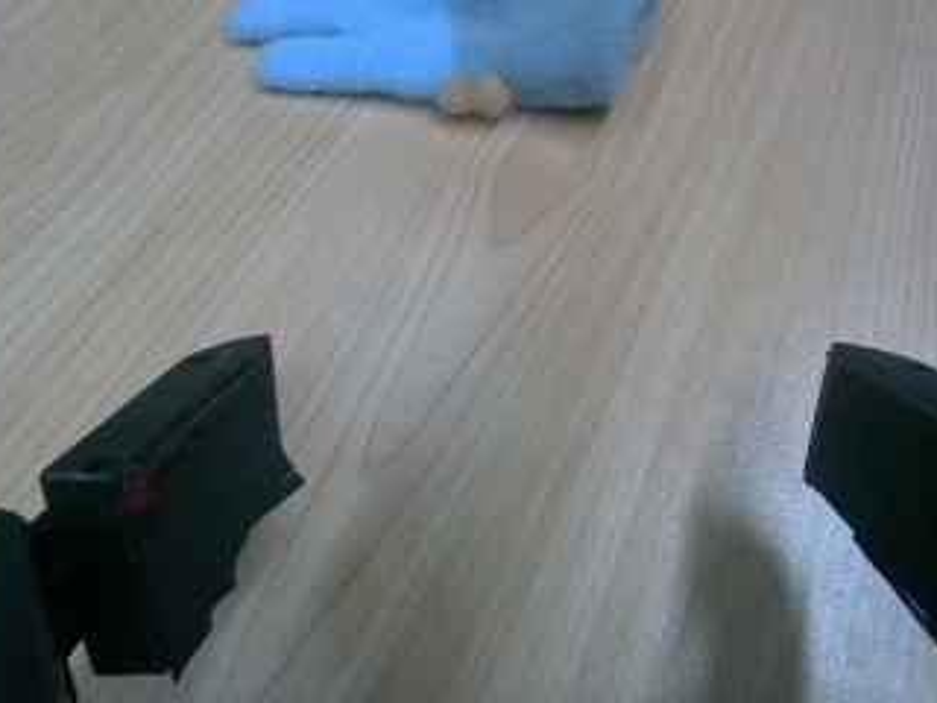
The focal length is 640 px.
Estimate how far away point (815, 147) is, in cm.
15.8
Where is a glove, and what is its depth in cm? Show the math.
Position in the image: (478, 57)
Endpoints: (259, 58), (631, 58)
Size in pixels = 631 - 259 = 372 px
True size ≈ 10.4 cm
Depth = focal length * true size / size in pixels = 640 * 10.4 / 372 = 17.9 cm
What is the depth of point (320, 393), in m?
0.127
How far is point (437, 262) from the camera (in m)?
0.144
